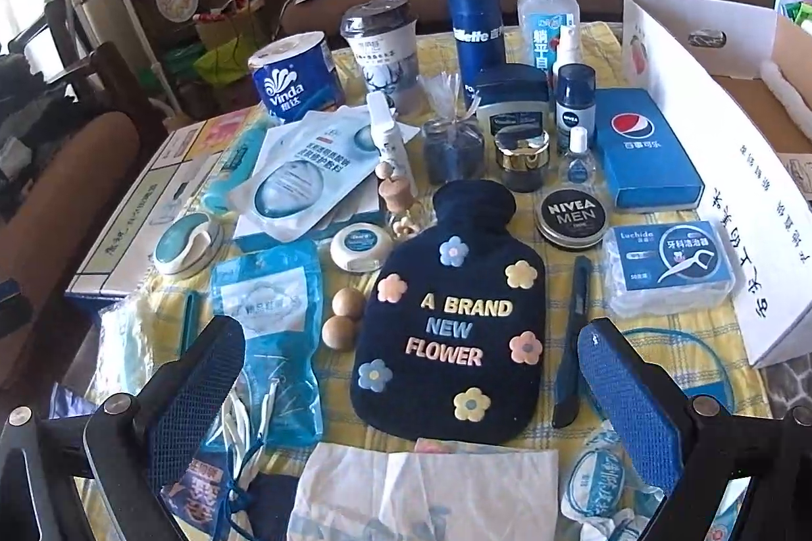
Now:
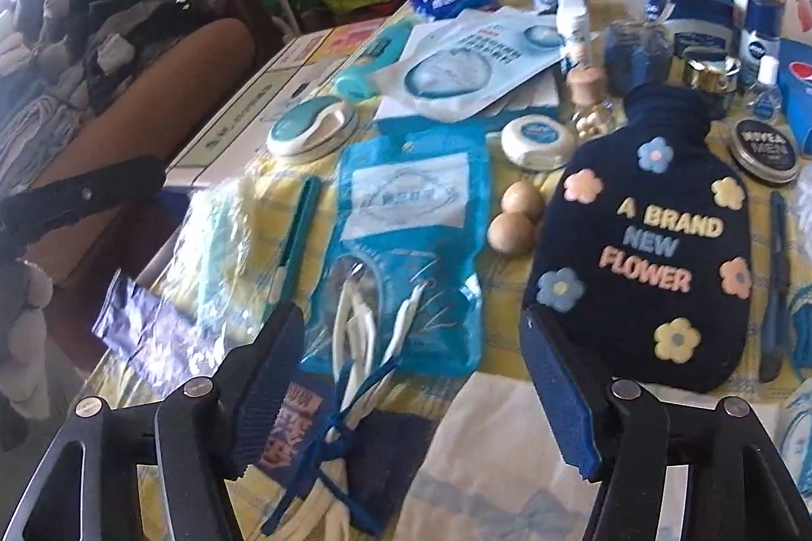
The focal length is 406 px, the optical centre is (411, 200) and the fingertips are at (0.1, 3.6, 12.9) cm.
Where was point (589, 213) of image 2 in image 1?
[397, 311]
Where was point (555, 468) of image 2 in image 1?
[381, 504]
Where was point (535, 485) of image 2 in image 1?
[368, 516]
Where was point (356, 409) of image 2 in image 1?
[244, 475]
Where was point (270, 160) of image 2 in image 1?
[158, 276]
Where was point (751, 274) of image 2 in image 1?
[543, 341]
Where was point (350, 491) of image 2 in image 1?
[254, 533]
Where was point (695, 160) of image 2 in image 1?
[491, 250]
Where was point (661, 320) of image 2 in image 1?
[458, 391]
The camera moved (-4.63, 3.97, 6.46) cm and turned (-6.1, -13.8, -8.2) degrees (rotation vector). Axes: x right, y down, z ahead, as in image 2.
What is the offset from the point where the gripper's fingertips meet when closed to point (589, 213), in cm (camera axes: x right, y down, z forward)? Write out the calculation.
In image 1: (397, 311)
Lens distortion: too large to triangulate
Depth by eye ≈ 19.2 cm
Right of the camera ≈ 9.1 cm
Down from the camera ≈ 0.6 cm
From the fingertips = (right, down, depth) − fingertips = (9.1, 0.6, 19.2) − (0.1, 3.6, 12.9) = (9.0, -3.0, 6.3) cm
Between the fingers? no
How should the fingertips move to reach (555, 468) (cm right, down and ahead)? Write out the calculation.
In image 1: (381, 504)
Lens distortion: too large to triangulate
Depth by eye ≈ 11.4 cm
Right of the camera ≈ 5.1 cm
Down from the camera ≈ 9.5 cm
From the fingertips = (right, down, depth) − fingertips = (5.1, 9.5, 11.4) − (0.1, 3.6, 12.9) = (5.0, 5.9, -1.5) cm
Between the fingers? no
